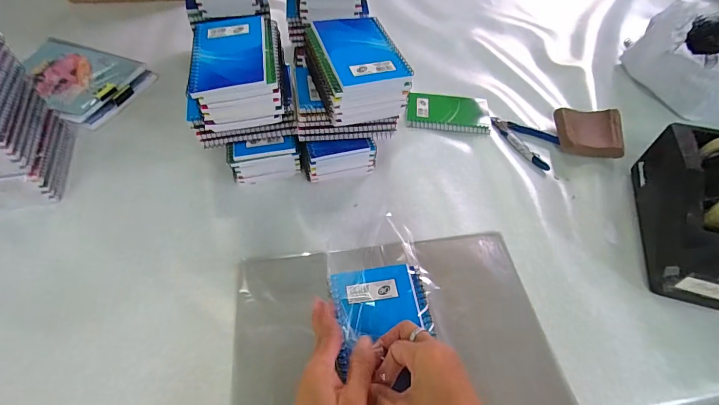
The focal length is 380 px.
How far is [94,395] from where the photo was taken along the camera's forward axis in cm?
37.5

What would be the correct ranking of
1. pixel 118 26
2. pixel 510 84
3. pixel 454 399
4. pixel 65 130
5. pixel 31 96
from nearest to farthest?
pixel 454 399 < pixel 31 96 < pixel 65 130 < pixel 510 84 < pixel 118 26

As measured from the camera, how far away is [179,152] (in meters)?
0.57

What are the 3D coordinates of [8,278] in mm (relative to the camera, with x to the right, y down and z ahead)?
(-417, 90, 442)

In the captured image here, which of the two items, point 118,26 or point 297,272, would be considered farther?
point 118,26

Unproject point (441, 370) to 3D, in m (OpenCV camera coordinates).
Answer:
(0.057, 0.117, 0.269)

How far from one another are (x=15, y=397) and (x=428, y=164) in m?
0.55

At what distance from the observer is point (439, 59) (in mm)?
719

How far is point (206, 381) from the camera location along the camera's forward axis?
38.0cm

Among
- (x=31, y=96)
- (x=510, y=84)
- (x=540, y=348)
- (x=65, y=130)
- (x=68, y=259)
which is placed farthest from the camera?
(x=510, y=84)

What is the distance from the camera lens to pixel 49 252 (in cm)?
46.5

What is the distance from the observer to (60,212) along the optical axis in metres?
0.50

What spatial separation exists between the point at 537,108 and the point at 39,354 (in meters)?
0.75

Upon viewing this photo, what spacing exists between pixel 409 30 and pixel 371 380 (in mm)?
688

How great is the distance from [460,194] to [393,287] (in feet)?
0.68

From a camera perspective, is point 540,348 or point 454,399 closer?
point 454,399

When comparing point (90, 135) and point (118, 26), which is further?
point (118, 26)

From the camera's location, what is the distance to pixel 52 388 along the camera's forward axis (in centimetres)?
38.0

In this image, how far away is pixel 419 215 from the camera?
517 millimetres

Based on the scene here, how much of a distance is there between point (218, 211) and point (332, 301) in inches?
8.96

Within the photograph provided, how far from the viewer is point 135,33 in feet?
2.60

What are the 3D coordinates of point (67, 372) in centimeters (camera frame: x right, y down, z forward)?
(-30.4, 17.7, 38.9)

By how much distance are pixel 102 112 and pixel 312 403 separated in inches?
23.02
